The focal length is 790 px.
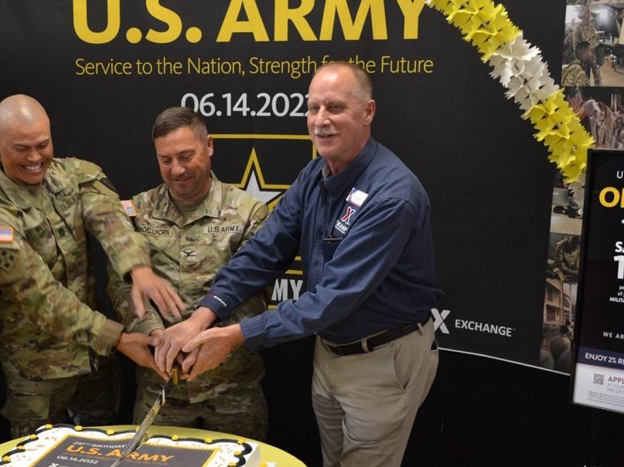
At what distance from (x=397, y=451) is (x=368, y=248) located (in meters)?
0.71

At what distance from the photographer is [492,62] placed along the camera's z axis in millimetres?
2874

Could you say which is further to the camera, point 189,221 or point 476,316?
point 476,316

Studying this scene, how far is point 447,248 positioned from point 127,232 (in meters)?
1.31

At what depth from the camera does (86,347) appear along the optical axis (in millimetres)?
2721

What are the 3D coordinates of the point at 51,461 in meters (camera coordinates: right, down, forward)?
(-0.65, 0.58, 1.92)

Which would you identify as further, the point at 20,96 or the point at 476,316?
the point at 476,316

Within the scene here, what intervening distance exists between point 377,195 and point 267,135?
95 cm

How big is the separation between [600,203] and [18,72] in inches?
90.4

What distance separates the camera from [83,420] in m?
2.94

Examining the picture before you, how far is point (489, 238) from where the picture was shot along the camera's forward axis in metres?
3.20

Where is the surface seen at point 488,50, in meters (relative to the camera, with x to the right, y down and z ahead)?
(0.60, -0.63, 2.82)

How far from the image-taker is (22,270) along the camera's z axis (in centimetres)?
247

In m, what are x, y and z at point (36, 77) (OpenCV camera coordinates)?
(-1.17, -0.67, 3.24)

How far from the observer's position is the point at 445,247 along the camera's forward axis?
3259mm

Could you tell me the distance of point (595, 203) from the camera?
2.46 metres

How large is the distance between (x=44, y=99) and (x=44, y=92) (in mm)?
33

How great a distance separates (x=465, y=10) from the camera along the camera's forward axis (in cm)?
280

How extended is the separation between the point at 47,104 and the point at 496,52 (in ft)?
5.97

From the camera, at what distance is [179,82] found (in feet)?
10.7
